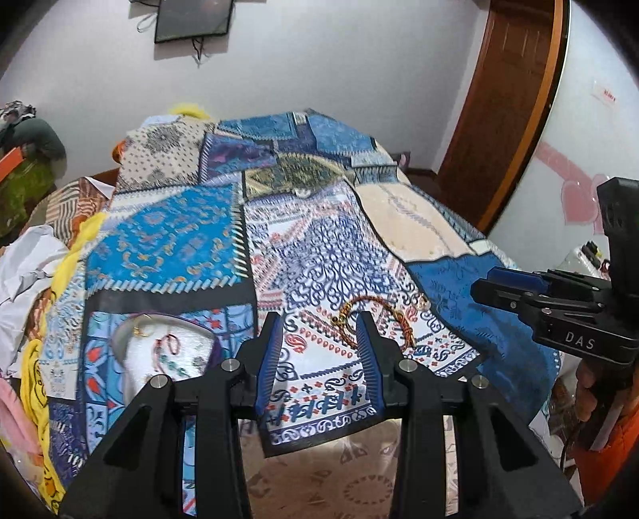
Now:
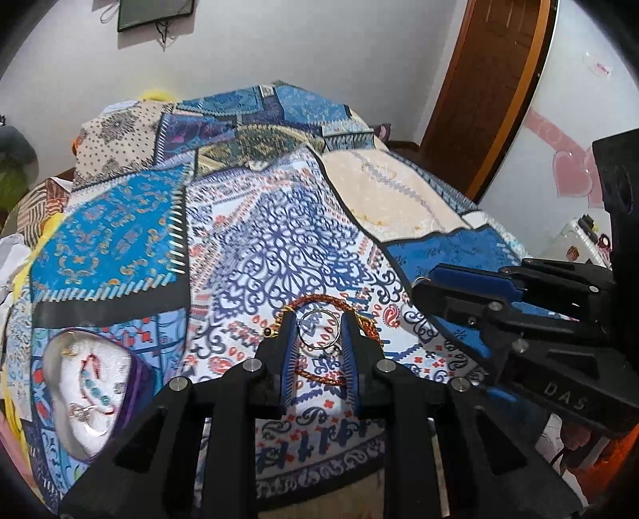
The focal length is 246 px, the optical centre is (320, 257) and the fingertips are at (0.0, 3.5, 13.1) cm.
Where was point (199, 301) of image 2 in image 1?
[265, 298]
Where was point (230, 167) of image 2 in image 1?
[279, 192]
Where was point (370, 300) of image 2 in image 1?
[397, 302]
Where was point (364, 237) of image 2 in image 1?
[392, 257]
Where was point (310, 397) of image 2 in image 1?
[357, 362]
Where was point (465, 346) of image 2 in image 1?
[464, 335]
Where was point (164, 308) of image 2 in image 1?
[232, 302]
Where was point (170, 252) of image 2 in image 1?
[234, 259]
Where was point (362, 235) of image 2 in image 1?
[390, 256]
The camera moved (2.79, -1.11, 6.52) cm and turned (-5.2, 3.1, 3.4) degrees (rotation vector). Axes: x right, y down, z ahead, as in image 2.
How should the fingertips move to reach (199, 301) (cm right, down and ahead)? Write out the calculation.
In image 1: (265, 298)
Lens distortion: too large to triangulate
Depth ~ 16.7 cm
Right of the camera ~ -9.1 cm
Down from the camera ~ 3.3 cm
Offset = (right, down, depth) - fingertips = (-9.1, 3.3, 16.7) - (0.0, 3.5, 13.1) = (-9.1, -0.2, 3.6) cm
Would closing now pinch that exact spot? no
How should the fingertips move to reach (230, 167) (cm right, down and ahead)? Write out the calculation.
In image 1: (279, 192)
Lens distortion: too large to triangulate
Depth ~ 29.5 cm
Right of the camera ~ -11.9 cm
Down from the camera ~ -12.0 cm
Offset = (right, down, depth) - fingertips = (-11.9, -12.0, 29.5) - (0.0, 3.5, 13.1) = (-11.9, -15.5, 16.4) cm
Would closing now pinch that exact spot? no
